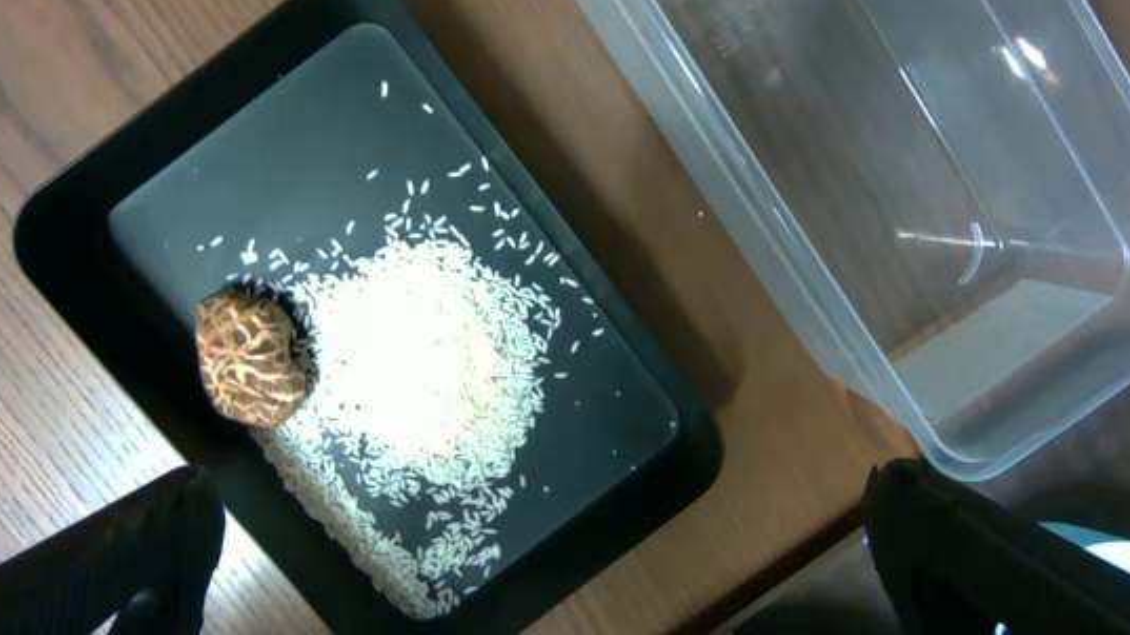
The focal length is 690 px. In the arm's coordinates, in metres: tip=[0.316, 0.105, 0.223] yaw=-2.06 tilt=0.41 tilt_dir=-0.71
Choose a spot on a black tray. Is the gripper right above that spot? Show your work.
Black tray: pixel (234, 165)
Going straight down, the gripper lands at: (497, 302)
Offset right in the image ~ -0.121 m
Offset up in the image ~ 0.063 m
Image right, in the arm's axes = (cos(yaw), sin(yaw)) = (cos(-2.06), sin(-2.06)) = (-0.470, -0.883)
Image up, in the arm's axes = (-sin(yaw), cos(yaw)) = (0.883, -0.470)
Move = offset right * image right + offset up * image up = -0.121 * (-0.470, -0.883) + 0.063 * (0.883, -0.470) = (0.112, 0.077) m
Target = tip + move = (0.316, 0.105) + (0.112, 0.077) = (0.428, 0.182) m
Distance to move = sqrt(0.112**2 + 0.077**2) = 0.136 m
Lined up (within 0.02 m)? 0.136 >= 0.02, so no
